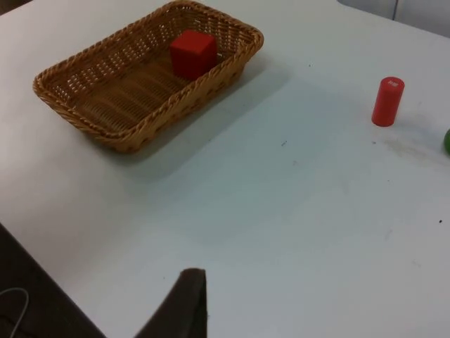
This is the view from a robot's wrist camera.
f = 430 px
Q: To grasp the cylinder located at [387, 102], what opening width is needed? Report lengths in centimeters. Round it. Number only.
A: 3
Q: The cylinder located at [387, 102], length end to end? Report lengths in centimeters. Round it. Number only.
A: 6
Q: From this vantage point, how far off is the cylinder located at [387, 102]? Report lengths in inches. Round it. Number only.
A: 21
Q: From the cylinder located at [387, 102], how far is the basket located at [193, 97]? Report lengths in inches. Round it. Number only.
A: 10
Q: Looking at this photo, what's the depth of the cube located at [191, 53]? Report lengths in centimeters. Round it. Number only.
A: 60
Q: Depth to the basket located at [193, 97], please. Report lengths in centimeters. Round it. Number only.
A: 58
